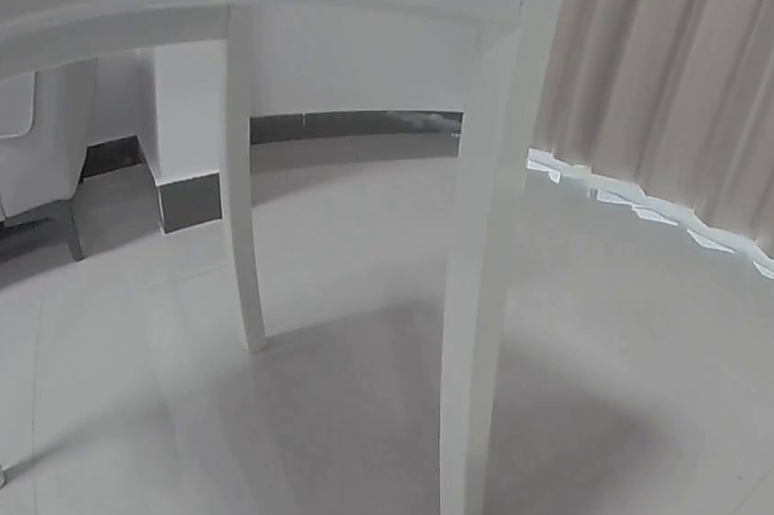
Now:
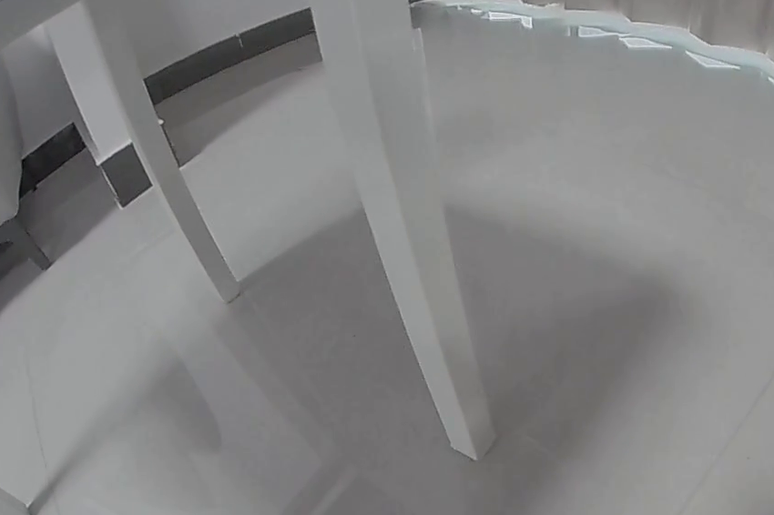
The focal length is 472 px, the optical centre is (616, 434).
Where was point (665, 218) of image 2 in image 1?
[652, 371]
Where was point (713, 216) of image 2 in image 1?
[693, 375]
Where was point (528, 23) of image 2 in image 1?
[556, 177]
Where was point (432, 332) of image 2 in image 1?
[464, 416]
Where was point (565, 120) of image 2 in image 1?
[578, 271]
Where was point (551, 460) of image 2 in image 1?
out of view
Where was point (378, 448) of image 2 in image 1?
[371, 514]
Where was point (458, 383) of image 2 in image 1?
[470, 466]
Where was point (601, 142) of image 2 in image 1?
[606, 296]
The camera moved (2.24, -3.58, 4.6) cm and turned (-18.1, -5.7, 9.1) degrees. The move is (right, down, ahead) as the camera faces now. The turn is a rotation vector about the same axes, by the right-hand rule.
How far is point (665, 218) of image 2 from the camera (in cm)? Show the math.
In image 1: (652, 371)
Lens distortion: too large to triangulate
Estimated depth ≈ 54.3 cm
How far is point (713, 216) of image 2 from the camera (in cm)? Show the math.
In image 1: (693, 375)
Lens distortion: too large to triangulate
Estimated depth ≈ 55.9 cm
